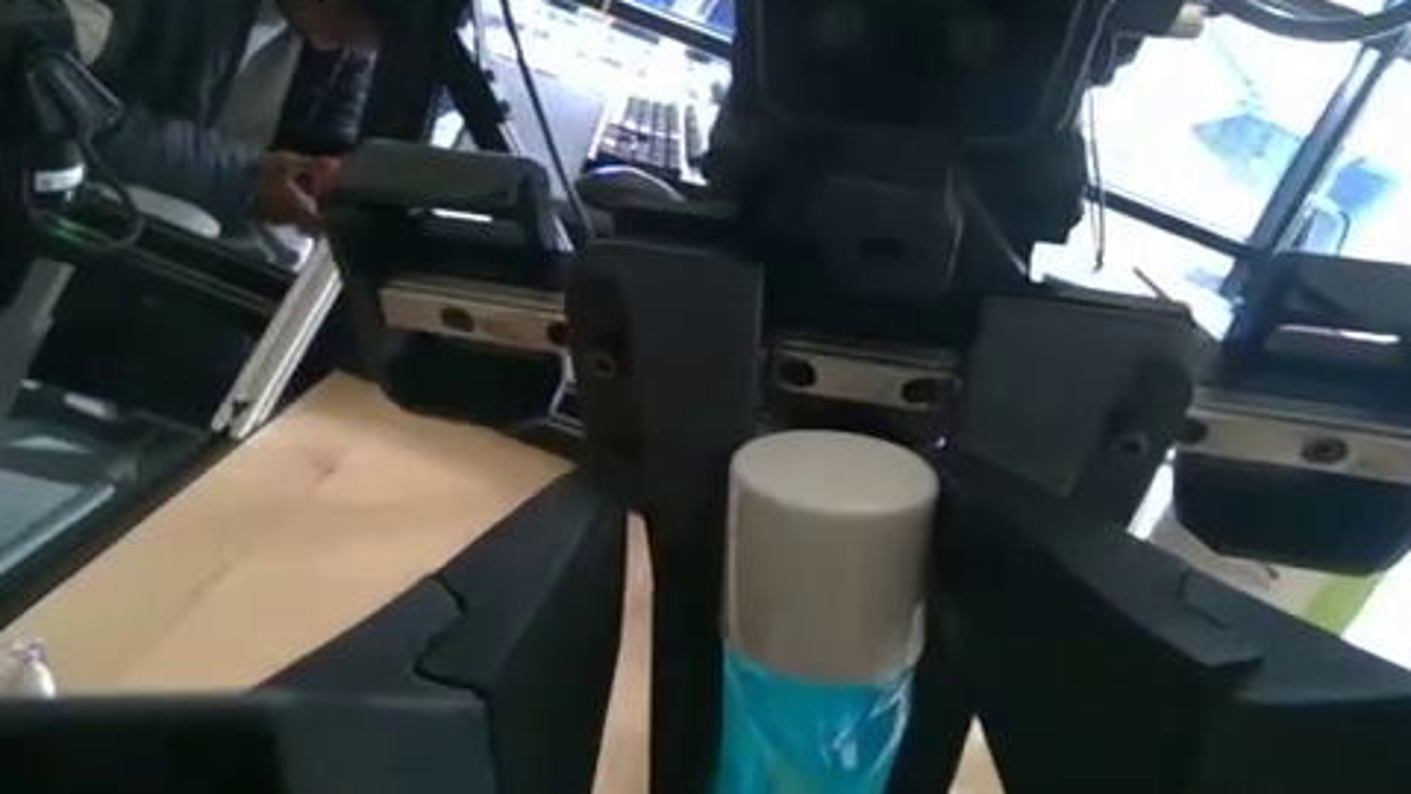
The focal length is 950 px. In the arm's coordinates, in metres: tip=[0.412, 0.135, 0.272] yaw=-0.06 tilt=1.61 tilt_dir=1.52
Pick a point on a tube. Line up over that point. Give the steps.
Tube: pixel (818, 671)
Where the gripper would land: (722, 652)
Offset right in the image ≈ 0.006 m
Offset up in the image ≈ -0.017 m
Image right, in the arm's axes = (cos(yaw), sin(yaw)) = (cos(-0.06), sin(-0.06)) = (0.998, -0.060)
Image up, in the arm's axes = (-sin(yaw), cos(yaw)) = (0.060, 0.998)
Move = offset right · image right + offset up · image up = 0.006 · (0.998, -0.060) + (-0.017) · (0.060, 0.998) = (0.005, -0.017) m
New position = tip + move = (0.412, 0.135) + (0.005, -0.017) = (0.417, 0.118) m
Length of the move = √(0.005² + (-0.017)²) = 0.018 m
Lined up before moving (within 0.02 m)? 0.018 < 0.02, so yes
